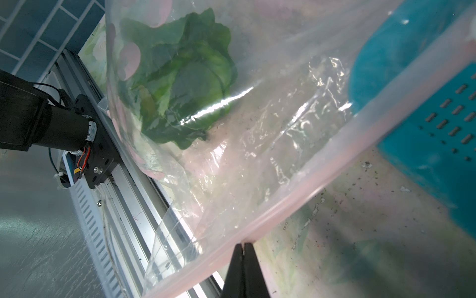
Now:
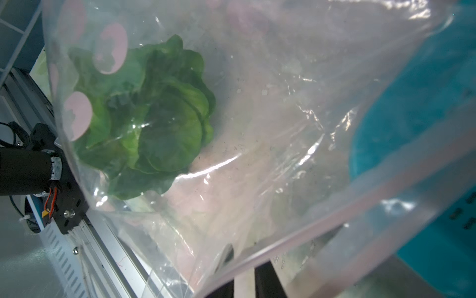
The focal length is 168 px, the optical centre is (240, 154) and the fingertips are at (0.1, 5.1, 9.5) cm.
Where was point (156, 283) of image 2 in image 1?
[164, 231]
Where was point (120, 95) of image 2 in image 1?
[162, 46]
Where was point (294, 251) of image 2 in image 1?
[296, 214]
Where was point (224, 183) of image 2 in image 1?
[237, 150]
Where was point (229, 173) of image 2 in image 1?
[243, 141]
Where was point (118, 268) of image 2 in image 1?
[134, 222]
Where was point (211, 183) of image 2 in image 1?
[225, 151]
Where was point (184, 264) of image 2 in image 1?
[192, 218]
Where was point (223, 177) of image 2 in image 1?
[237, 145]
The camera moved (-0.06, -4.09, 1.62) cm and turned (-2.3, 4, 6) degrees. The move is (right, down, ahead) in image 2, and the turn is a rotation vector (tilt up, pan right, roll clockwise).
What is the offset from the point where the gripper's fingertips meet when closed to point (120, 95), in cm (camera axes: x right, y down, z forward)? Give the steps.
Match in image 1: (162, 46)
Lens distortion: small, but non-square pixels can throw off triangulation
Depth by eye ~ 14.4 cm
Right of the camera ~ -10.4 cm
Down from the camera ~ -4.7 cm
From the fingertips = (right, down, depth) - fingertips = (-10.4, -4.7, 14.4) - (0.1, 5.1, 9.5) = (-10.5, -9.8, 4.9) cm
Would closing now pinch that exact spot? no
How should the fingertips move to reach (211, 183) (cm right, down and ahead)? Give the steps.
Match in image 1: (225, 151)
Lens distortion: small
Without the rotation = (225, 151) rotated by (2.3, -4, -6) degrees = (212, 146)
Disparity in y = 146 - 183 = -37 px
Pixels from centre = 146 - 154 = -8 px
Depth = (focal length * move down - pixels from centre * move ahead) / disparity = (168 * (-4.09) - (-8) * 1.62) / (-37) = (-687.12 - (-12.96)) / (-37) = -674.16 / (-37) = 18.2 cm
Right of the camera ~ -3.1 cm
Down from the camera ~ 2.9 cm
From the fingertips = (right, down, depth) - fingertips = (-3.1, 2.9, 18.2) - (0.1, 5.1, 9.5) = (-3.2, -2.2, 8.7) cm
Would closing now pinch that exact spot? no
